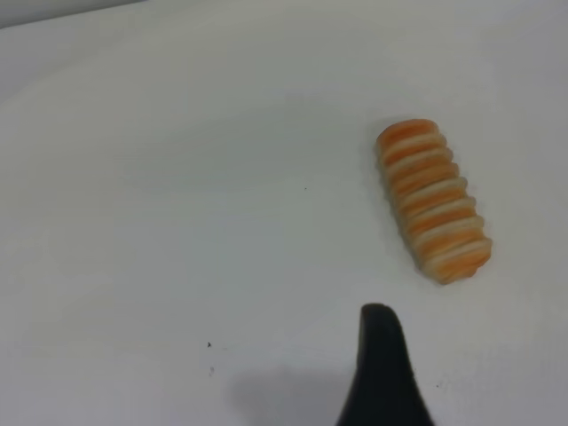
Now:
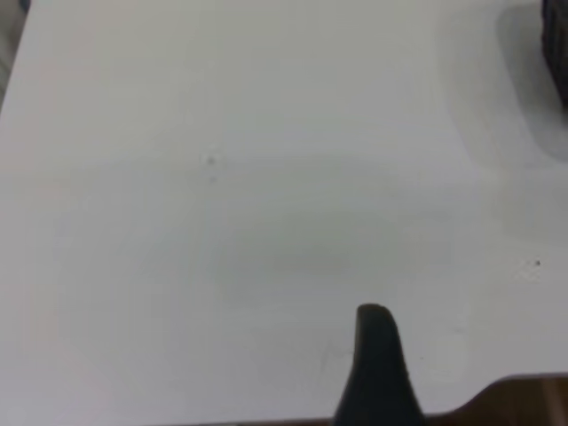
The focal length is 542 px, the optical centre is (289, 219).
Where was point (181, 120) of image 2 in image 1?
[169, 296]
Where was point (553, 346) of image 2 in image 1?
out of view
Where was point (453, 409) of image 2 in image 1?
out of view
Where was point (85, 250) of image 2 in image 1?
out of view
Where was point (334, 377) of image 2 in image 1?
out of view
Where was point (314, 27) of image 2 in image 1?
[299, 157]
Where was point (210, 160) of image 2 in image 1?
[207, 344]
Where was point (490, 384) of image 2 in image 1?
out of view
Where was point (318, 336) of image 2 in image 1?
out of view
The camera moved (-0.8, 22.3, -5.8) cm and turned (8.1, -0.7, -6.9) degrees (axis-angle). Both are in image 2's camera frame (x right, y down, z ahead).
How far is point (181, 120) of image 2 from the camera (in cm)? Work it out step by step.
Match in image 1: (169, 296)
Lens distortion: small
Corrected for the turn = (169, 296) rotated by (-8.1, 0.7, 6.9) degrees = (159, 361)
Parallax in y = 361 - 120 = 241 px
Pixels from centre = 361 - 219 = 142 px
Depth = (focal length · move down - pixels from centre · move ahead) / parallax = (542 · 22.3 - 142 · (-5.8)) / 241 = (12086.6 - (-823.6)) / 241 = 12910.2 / 241 = 53.6 cm
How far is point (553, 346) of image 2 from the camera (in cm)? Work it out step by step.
Match in image 1: out of view, so can't triangulate
Depth by eye ≈ 41.9 cm
